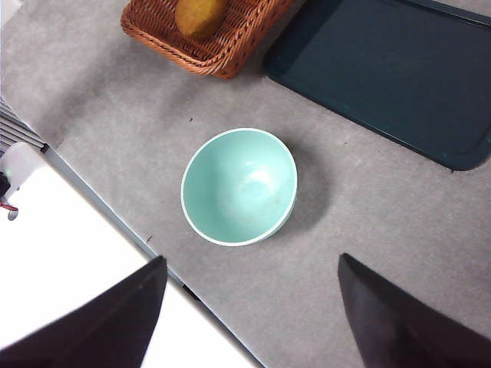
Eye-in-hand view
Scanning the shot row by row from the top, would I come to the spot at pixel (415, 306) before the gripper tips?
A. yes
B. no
B.
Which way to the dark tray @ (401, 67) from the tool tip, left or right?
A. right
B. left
A.
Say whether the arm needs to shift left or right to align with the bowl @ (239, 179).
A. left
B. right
A.
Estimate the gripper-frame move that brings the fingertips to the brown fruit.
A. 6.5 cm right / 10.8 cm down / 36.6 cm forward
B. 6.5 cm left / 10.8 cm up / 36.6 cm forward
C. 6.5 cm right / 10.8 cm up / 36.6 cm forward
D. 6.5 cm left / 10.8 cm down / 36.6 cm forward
B.
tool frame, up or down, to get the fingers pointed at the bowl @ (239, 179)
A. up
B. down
B.
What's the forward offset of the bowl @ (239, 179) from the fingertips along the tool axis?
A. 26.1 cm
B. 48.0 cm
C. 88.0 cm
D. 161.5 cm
A.
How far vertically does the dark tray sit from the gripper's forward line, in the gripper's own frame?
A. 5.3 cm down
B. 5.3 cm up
B.
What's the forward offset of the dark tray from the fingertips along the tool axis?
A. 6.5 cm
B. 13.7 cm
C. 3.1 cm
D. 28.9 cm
D.
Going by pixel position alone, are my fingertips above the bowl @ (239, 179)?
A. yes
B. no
B.
